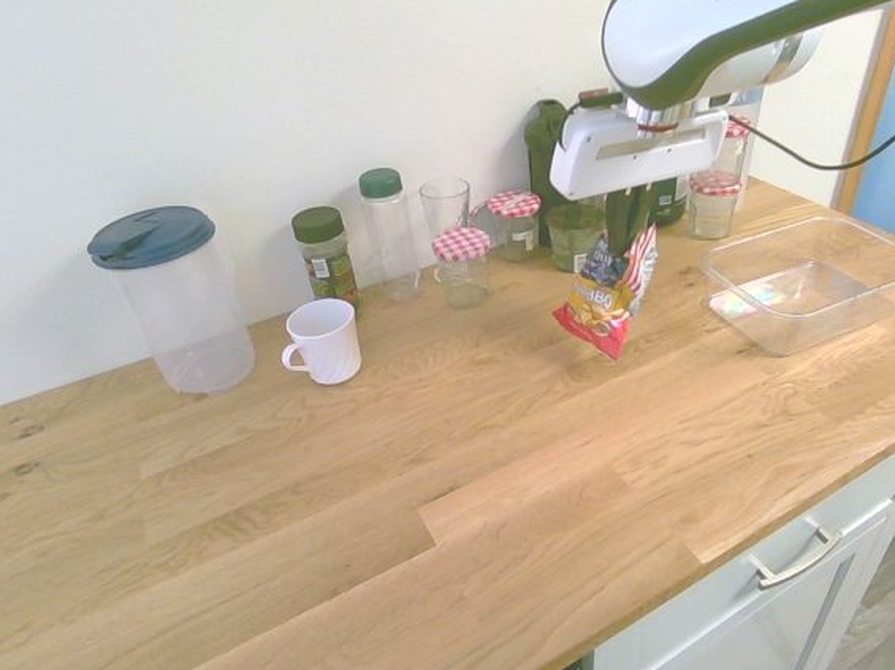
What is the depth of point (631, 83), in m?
0.450
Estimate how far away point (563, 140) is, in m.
0.583
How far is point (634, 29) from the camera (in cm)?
42.7
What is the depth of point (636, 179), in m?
0.640
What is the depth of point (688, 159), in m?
0.659
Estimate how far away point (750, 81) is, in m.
0.474
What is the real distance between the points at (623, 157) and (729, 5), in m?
0.237
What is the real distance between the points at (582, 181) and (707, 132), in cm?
15.6
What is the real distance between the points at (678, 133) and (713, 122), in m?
0.041
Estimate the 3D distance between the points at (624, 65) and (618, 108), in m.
0.145
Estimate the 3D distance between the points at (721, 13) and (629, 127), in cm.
20.9
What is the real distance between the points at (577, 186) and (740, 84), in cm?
18.0
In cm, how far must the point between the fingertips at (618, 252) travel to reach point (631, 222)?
4.7
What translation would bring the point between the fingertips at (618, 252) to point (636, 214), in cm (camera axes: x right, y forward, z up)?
1.2, -4.3, 3.7
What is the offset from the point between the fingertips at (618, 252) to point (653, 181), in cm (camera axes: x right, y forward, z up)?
2.6, -6.2, 6.9
